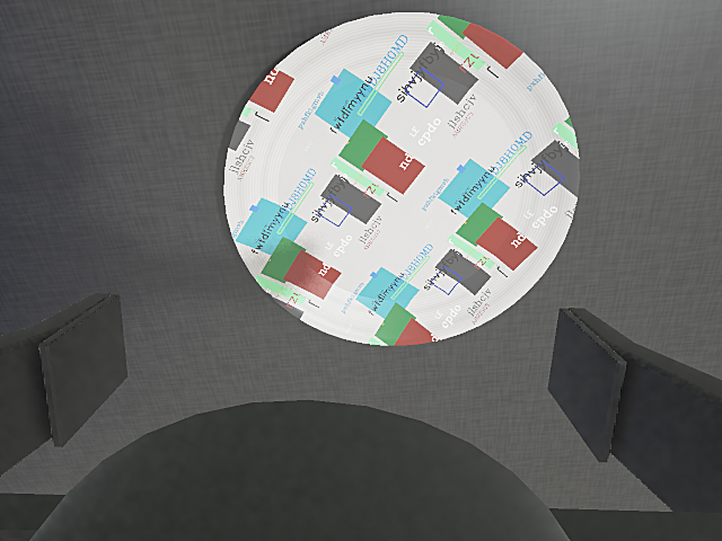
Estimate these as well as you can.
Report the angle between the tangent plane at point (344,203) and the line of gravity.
90 degrees.
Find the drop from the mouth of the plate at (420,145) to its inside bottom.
1.0 cm.
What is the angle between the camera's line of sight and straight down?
30 degrees.
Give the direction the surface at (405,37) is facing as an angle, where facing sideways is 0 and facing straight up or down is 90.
66 degrees.
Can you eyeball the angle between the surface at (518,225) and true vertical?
69 degrees.
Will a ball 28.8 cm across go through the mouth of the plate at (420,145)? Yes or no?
No.
